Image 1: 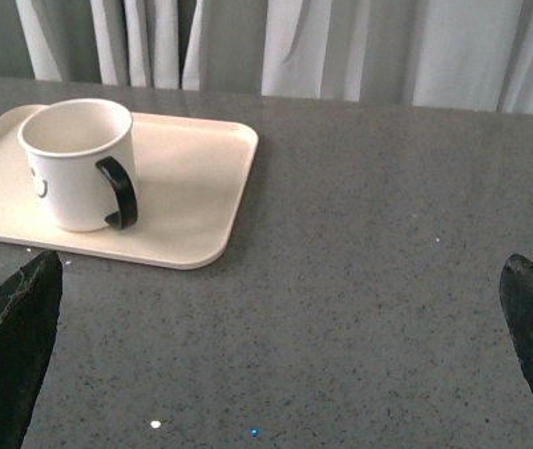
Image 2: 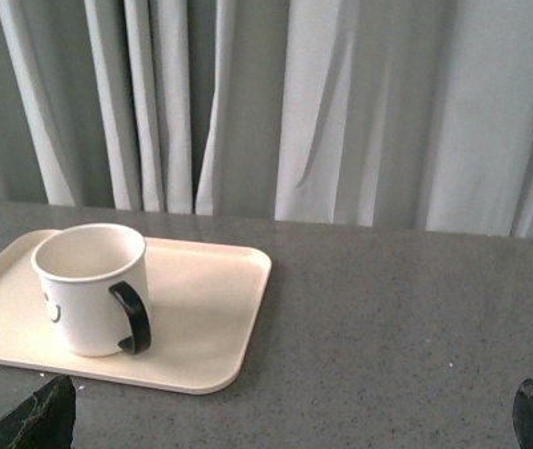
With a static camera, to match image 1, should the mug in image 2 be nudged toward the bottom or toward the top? toward the top
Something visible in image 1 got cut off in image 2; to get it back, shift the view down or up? down
